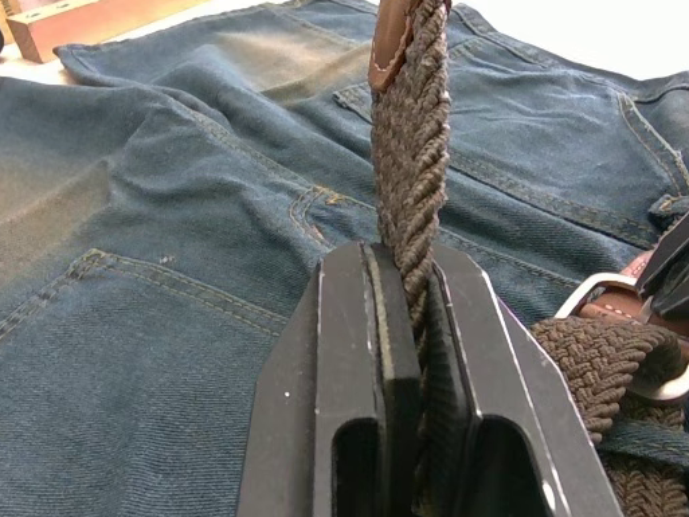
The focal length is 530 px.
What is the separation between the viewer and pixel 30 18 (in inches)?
17.59

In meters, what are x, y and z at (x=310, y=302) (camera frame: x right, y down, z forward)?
(-0.005, 0.006, 0.072)

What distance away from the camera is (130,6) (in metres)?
0.503

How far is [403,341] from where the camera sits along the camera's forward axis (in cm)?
6.5

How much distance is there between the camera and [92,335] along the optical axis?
21.4cm

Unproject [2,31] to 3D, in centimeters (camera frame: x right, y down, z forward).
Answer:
(-31.3, -20.7, 48.5)

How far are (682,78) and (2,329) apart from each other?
390 mm

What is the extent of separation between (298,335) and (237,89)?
31.4cm

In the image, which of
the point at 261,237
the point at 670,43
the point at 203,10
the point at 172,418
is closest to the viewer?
the point at 172,418

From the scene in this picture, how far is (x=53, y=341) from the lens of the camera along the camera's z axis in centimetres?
21.1

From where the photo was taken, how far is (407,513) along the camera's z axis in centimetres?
6.8

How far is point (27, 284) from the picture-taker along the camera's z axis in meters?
0.236

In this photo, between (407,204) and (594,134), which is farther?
(594,134)

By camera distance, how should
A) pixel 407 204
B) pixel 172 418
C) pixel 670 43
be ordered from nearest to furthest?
1. pixel 407 204
2. pixel 172 418
3. pixel 670 43

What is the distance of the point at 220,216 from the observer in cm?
25.7

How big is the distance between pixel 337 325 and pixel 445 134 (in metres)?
0.030

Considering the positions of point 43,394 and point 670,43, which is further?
point 670,43

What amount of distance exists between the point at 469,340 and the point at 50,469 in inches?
6.47

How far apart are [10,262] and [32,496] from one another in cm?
12.5

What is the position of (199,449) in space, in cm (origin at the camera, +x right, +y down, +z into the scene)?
(-4.7, 6.2, 17.4)

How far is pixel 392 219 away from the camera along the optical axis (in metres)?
0.085

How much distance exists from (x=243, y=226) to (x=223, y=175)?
4.4cm

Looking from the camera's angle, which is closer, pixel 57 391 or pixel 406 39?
pixel 406 39
